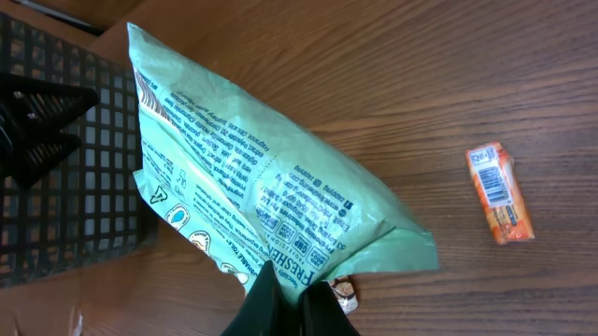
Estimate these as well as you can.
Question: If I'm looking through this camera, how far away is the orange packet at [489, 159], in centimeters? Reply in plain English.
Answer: The z-distance from the camera to the orange packet at [489, 159] is 22.8 cm.

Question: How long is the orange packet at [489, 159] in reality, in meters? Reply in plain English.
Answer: The estimated length of the orange packet at [489, 159] is 0.073 m.

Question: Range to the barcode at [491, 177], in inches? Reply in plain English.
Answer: Seen from the camera, the barcode at [491, 177] lies at a depth of 8.9 in.

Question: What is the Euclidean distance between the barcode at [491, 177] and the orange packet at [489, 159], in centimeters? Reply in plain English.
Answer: The distance separating the barcode at [491, 177] and the orange packet at [489, 159] is roughly 1.4 cm.

